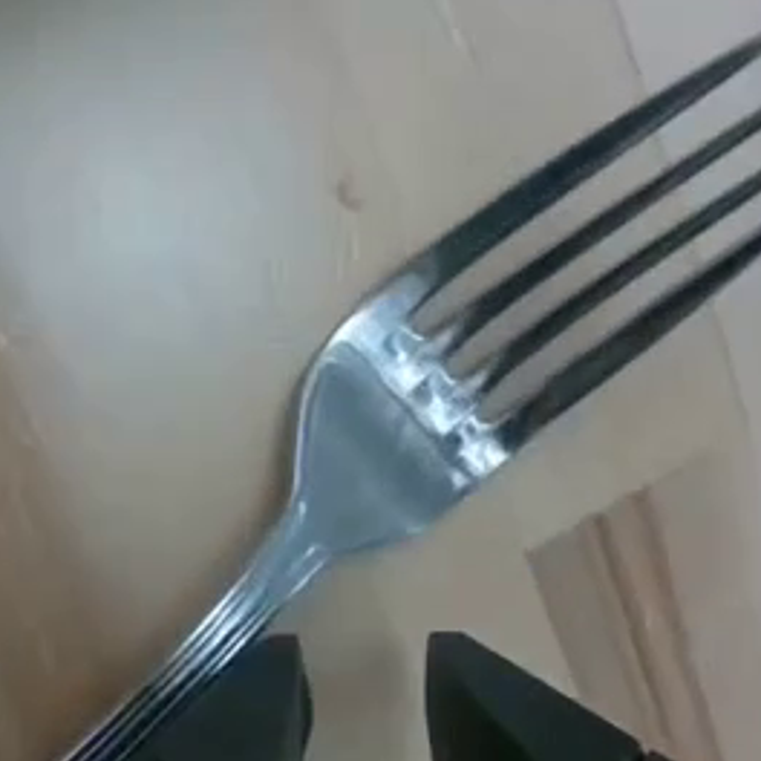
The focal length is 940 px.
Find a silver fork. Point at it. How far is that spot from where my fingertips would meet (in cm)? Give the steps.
Where the fingertips would meet: at (360, 667), depth ≈ 10.9 cm
Silver fork: at (399, 445), depth ≈ 11.4 cm
Ahead = object depth - fingertip depth = 11.4 - 10.9 = 0.5 cm
Right of the fingertips ≈ 0.5 cm
Down from the fingertips ≈ -2.6 cm
Straight-line distance = √(ahead² + right² + down²) = √(0.5² + 0.5² + (-2.6)²) = 2.7 cm
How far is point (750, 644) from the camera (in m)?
0.14
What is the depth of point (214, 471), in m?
0.11
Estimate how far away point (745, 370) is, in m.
0.14
